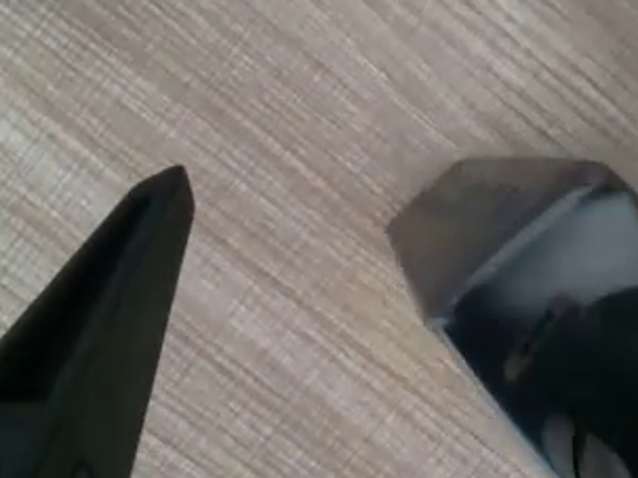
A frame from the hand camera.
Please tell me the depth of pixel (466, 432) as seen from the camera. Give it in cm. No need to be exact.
19 centimeters

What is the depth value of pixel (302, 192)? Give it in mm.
180 millimeters

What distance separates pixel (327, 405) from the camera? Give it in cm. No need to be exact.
19 centimeters

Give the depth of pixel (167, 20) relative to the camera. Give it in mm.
174 millimeters

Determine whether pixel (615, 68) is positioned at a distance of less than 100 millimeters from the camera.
no

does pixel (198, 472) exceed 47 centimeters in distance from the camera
no

